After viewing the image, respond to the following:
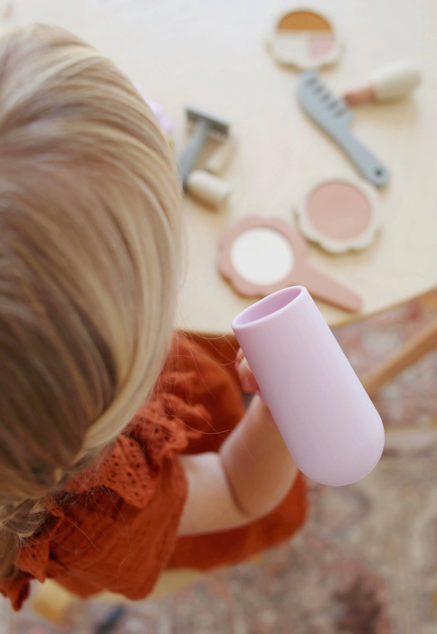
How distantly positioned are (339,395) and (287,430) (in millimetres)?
46

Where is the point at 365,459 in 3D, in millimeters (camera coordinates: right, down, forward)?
(102, 99, 365)

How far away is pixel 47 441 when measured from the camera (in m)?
0.29

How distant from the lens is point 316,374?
35 cm

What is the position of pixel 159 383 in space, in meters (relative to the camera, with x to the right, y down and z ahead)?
(-0.06, 0.06, 0.51)

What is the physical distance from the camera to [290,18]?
2.23 ft

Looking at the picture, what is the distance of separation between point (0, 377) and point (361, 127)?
52 centimetres

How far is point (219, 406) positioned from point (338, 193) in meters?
0.28

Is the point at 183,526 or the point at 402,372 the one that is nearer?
the point at 183,526

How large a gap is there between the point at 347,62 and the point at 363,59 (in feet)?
0.07

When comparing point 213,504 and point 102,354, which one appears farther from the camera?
point 213,504

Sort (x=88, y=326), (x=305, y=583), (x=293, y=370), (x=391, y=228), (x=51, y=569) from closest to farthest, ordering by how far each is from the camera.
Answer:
(x=88, y=326)
(x=293, y=370)
(x=51, y=569)
(x=391, y=228)
(x=305, y=583)

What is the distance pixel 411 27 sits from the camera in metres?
0.68

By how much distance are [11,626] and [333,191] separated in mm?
932

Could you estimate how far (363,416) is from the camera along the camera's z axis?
1.18ft

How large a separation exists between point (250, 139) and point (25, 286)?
1.41ft

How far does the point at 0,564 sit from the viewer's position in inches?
16.4

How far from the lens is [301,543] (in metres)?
0.97

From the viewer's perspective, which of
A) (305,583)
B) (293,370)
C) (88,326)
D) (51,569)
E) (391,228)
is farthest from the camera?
(305,583)

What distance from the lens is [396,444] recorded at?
40.2 inches

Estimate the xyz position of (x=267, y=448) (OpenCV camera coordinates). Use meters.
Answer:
(0.05, 0.12, 0.50)

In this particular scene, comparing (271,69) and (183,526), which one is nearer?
(183,526)

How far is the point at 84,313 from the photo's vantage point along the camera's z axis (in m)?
0.27
